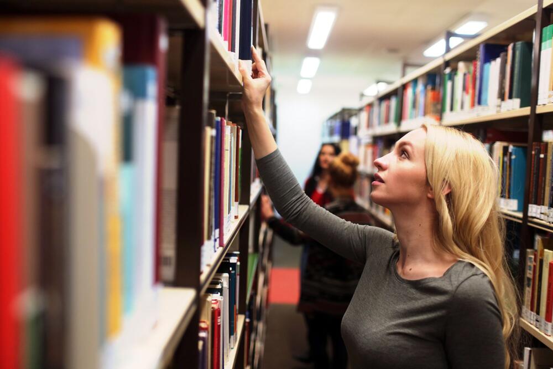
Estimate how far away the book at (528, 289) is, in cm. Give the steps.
Endpoints: (531, 249), (526, 320)
Actual span ≈ 30.0 cm
Span in pixels = sqrt((531 - 526)^2 + (320 - 249)^2) = 71 px
Focal length ≈ 430 px
Distance = focal length * actual span / span in pixels = 430 * 30.0 / 71 = 181.7 cm
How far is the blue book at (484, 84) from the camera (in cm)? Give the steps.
Endpoints: (486, 62), (483, 106)
Actual span ≈ 24.6 cm
Span in pixels = sqrt((486 - 483)^2 + (106 - 62)^2) = 44 px
Distance = focal length * actual span / span in pixels = 430 * 24.6 / 44 = 240.4 cm
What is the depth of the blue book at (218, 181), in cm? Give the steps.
Endpoints: (219, 120), (218, 245)
Actual span ≈ 25.9 cm
Span in pixels = sqrt((219 - 218)^2 + (245 - 120)^2) = 125 px
Distance = focal length * actual span / span in pixels = 430 * 25.9 / 125 = 89.1 cm
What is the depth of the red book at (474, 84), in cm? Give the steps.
Endpoints: (475, 60), (472, 108)
Actual span ≈ 29.2 cm
Span in pixels = sqrt((475 - 472)^2 + (108 - 60)^2) = 48 px
Distance = focal length * actual span / span in pixels = 430 * 29.2 / 48 = 261.6 cm
